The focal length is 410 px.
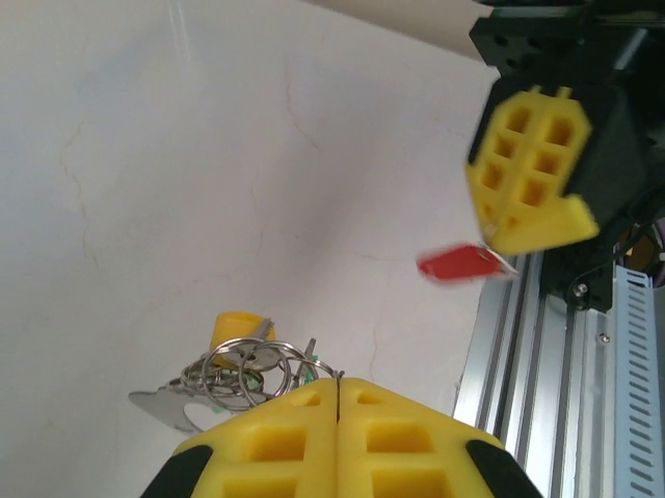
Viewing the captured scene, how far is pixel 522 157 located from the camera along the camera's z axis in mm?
159

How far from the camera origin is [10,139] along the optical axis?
0.441m

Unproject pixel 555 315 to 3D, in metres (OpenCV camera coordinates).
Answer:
(0.222, 0.067, 0.405)

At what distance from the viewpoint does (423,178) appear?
0.484m

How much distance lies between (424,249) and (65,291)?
1.114 ft

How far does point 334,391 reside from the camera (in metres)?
0.083

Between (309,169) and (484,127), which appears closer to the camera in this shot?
(484,127)

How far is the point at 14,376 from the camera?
0.313 metres

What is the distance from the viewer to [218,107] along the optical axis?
1.679ft

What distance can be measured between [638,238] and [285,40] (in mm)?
533

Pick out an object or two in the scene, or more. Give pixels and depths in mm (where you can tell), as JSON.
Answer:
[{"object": "keyring", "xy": [244, 364]}, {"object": "aluminium rail", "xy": [520, 364], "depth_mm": 372}, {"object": "red key", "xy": [462, 261], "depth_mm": 186}]

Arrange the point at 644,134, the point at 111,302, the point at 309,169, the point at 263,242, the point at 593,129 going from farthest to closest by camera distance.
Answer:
the point at 309,169, the point at 263,242, the point at 111,302, the point at 644,134, the point at 593,129

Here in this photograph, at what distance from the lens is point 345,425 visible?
0.070 metres

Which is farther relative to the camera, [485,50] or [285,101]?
[285,101]

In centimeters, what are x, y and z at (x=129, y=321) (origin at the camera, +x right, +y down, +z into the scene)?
(-17.4, 6.2, 34.7)

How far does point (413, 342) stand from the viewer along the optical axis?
1.209 feet

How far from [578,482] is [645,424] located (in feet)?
0.299

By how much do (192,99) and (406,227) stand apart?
315mm
